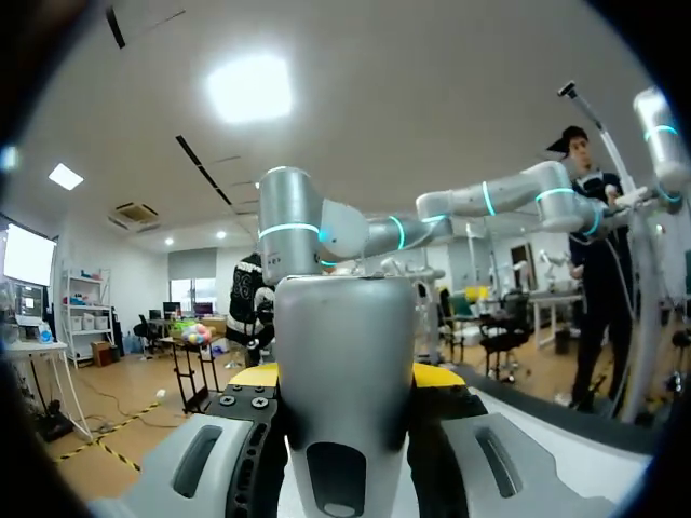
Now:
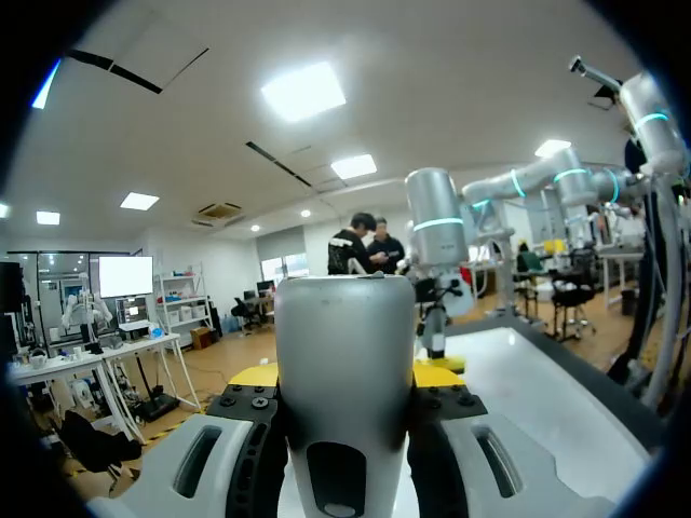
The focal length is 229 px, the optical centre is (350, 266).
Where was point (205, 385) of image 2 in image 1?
[100, 411]
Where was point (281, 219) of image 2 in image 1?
[196, 237]
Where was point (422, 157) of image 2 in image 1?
[351, 189]
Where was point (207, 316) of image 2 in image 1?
[110, 330]
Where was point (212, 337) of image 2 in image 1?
[112, 355]
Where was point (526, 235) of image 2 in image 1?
[448, 282]
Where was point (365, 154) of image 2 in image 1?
hidden
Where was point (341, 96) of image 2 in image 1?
[288, 104]
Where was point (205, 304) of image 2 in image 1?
[109, 316]
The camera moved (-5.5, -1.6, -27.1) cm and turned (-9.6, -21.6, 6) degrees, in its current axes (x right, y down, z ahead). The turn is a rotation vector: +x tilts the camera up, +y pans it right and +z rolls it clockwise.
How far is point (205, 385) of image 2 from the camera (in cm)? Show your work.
In image 1: (100, 411)
Lens distortion: too large to triangulate
Depth ≈ 196.3 cm
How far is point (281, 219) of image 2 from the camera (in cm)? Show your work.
In image 1: (196, 237)
Lens distortion: too large to triangulate
Depth ≈ 489.8 cm
